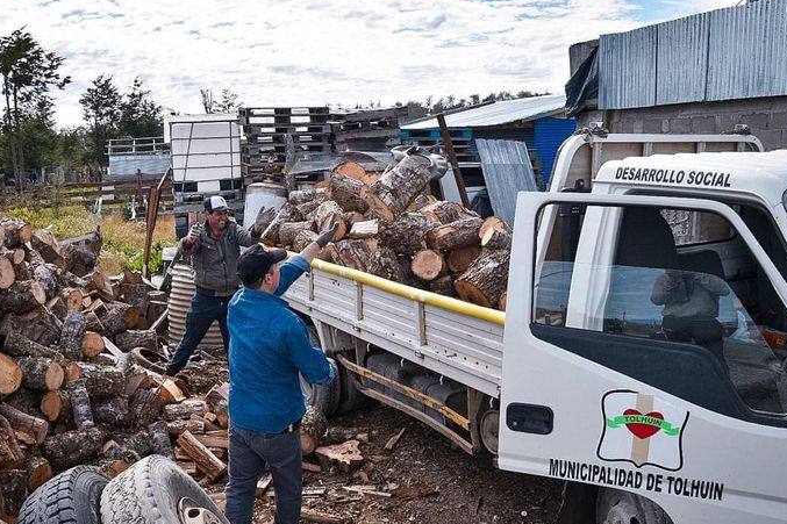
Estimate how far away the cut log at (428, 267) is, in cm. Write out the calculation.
Opposite edges: (410, 265), (445, 265)
Physical size ≈ 28.6 cm
Size in pixels = 445 − 410 = 35 px
Focal length ≈ 840 px
Depth = focal length × physical size ÷ size in pixels = 840 × 28.6 ÷ 35 = 686.4 cm
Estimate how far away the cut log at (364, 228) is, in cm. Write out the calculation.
Opposite edges: (348, 231), (377, 227)
Physical size ≈ 26.9 cm
Size in pixels = √((377 − 348)² + (231 − 227)²) = 29 px
Depth = focal length × physical size ÷ size in pixels = 840 × 26.9 ÷ 29 = 779.2 cm
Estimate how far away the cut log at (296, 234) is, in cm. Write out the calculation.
Opposite edges: (278, 235), (314, 235)
Physical size ≈ 37.6 cm
Size in pixels = 314 − 278 = 36 px
Depth = focal length × physical size ÷ size in pixels = 840 × 37.6 ÷ 36 = 877.3 cm
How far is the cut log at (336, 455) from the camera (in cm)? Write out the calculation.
Opposite edges: (316, 455), (363, 455)
Physical size ≈ 35.5 cm
Size in pixels = 363 − 316 = 47 px
Depth = focal length × physical size ÷ size in pixels = 840 × 35.5 ÷ 47 = 634.5 cm
